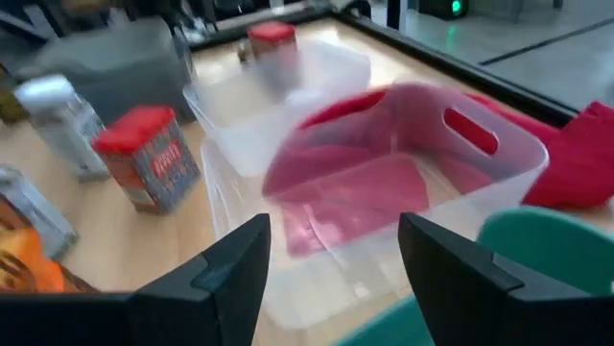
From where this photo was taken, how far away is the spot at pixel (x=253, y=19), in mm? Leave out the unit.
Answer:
751
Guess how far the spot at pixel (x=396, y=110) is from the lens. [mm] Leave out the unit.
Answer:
284
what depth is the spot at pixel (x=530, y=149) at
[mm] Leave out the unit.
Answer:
198
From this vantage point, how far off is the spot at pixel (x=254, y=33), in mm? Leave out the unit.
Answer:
431
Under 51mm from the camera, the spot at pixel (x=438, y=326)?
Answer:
No
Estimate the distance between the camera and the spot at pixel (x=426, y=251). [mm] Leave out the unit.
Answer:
87
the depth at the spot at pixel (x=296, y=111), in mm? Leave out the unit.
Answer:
317
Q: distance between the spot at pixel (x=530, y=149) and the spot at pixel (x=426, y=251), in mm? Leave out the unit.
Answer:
162
